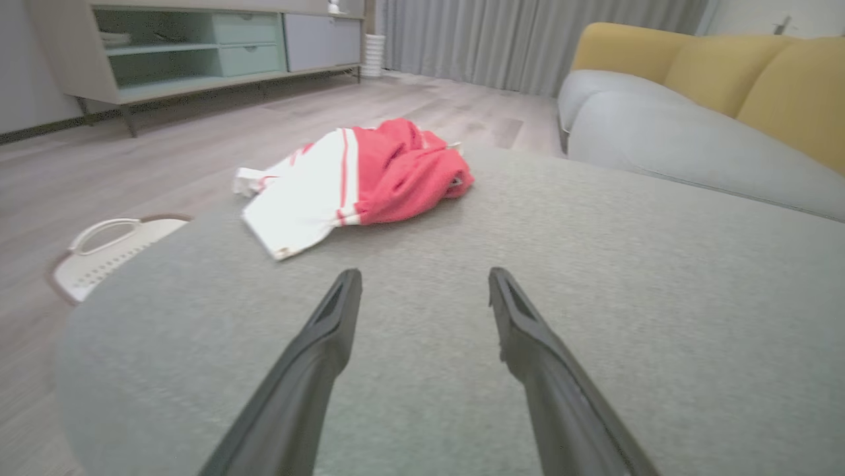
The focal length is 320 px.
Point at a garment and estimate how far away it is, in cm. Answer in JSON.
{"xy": [371, 176], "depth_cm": 26.1}
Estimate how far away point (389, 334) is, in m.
0.183
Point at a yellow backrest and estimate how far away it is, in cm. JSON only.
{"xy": [720, 63], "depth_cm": 147.8}
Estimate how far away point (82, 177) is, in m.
1.015
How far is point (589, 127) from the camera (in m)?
1.048
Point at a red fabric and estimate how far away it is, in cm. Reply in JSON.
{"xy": [409, 167], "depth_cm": 25.9}
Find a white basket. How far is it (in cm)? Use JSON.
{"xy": [83, 266], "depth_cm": 52.0}
